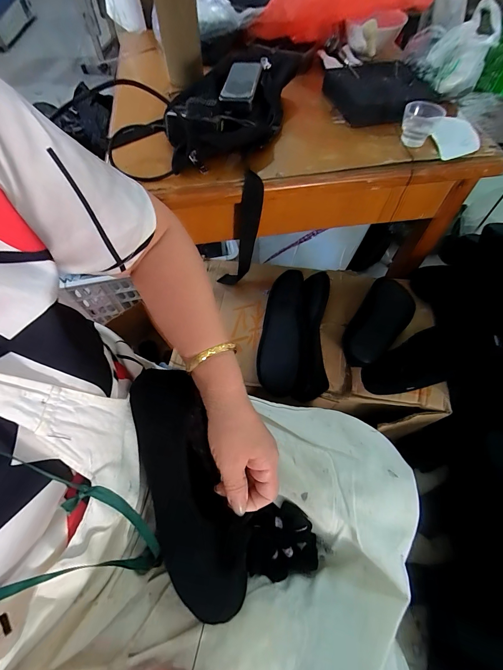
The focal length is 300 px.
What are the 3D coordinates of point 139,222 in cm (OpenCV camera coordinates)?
(-10.4, -10.5, 27.4)

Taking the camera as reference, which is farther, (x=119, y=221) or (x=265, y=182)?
(x=265, y=182)

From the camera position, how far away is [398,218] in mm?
541

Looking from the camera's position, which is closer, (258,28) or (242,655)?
(242,655)

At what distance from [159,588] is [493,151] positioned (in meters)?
0.756

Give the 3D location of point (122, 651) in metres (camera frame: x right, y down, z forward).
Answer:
(-0.124, 0.305, 0.284)

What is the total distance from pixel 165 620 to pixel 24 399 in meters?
0.285

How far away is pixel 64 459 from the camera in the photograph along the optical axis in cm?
20.1

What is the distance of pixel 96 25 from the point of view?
1661 millimetres

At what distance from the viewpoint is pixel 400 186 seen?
466mm

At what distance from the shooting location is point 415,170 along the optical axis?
0.447 meters

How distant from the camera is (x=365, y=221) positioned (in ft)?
1.769

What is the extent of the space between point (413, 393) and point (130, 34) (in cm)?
104.1

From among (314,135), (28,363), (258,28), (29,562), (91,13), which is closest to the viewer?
(28,363)

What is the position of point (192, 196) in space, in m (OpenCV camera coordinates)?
(-0.086, -0.200, 0.427)

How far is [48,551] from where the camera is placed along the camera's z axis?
22.1 centimetres

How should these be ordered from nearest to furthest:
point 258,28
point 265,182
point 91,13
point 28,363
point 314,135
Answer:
point 28,363 → point 265,182 → point 314,135 → point 258,28 → point 91,13

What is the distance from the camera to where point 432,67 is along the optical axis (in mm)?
488

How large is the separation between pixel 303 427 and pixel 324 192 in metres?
0.350

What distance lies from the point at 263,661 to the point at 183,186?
54.6cm

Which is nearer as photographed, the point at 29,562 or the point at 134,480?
the point at 29,562

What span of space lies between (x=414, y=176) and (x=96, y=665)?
70.6cm

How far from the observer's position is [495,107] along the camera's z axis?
831mm
